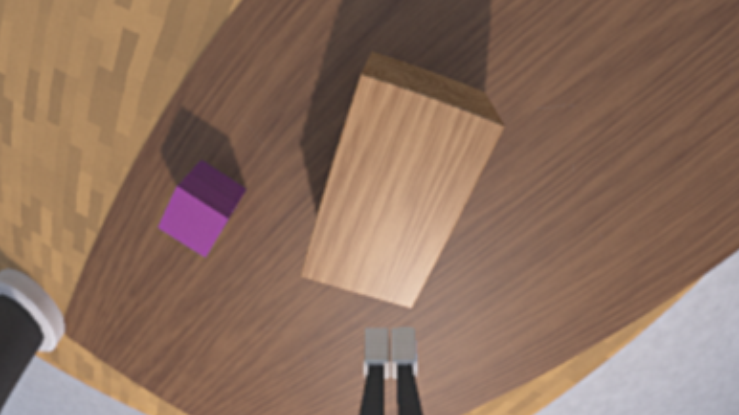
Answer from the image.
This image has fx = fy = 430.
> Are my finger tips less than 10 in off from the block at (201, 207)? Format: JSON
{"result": true}
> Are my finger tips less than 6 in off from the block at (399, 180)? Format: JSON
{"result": true}
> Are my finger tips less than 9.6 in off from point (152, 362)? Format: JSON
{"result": false}
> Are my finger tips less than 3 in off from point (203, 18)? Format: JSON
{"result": false}
